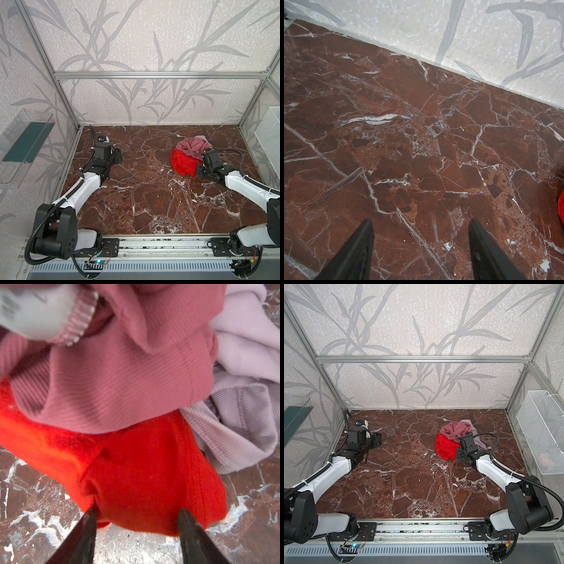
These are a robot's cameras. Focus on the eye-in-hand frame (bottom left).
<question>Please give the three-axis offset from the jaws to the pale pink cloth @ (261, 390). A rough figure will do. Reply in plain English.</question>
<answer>Roughly 10 cm to the right, 5 cm up and 6 cm forward.</answer>
